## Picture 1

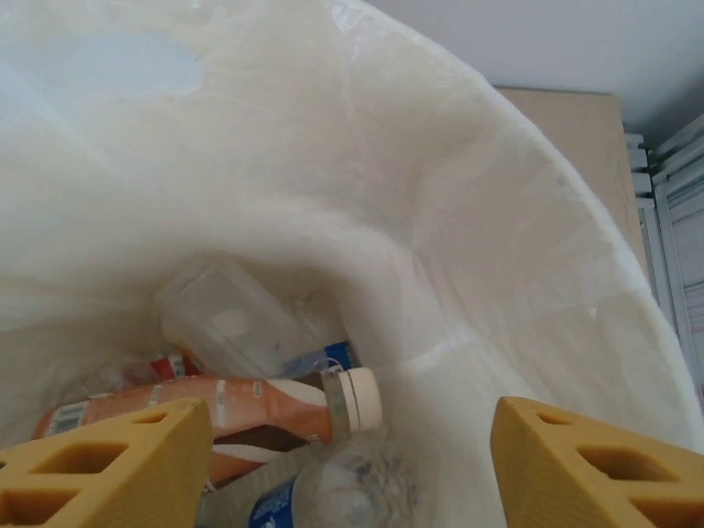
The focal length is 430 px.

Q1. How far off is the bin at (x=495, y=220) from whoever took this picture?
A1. 12.5 cm

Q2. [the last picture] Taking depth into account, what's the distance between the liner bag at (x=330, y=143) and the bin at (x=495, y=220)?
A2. 7.2 cm

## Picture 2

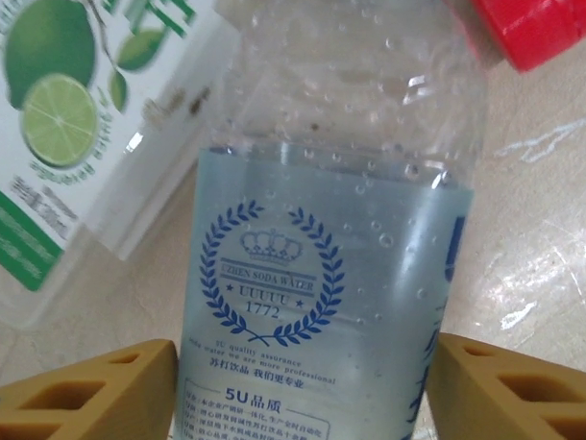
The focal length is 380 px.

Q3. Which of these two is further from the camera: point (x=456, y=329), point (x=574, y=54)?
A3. point (x=456, y=329)

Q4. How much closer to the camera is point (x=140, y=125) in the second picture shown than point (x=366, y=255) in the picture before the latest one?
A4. 14.4 cm

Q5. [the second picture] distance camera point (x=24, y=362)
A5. 16.5 cm

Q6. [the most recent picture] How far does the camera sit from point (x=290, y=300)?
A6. 6.9 cm

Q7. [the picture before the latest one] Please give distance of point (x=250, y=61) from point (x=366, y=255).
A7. 11.7 cm

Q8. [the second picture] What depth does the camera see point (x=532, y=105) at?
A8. 10.2 cm

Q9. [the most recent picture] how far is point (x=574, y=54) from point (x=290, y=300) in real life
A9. 10.0 cm

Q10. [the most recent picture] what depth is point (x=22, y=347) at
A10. 16.4 cm

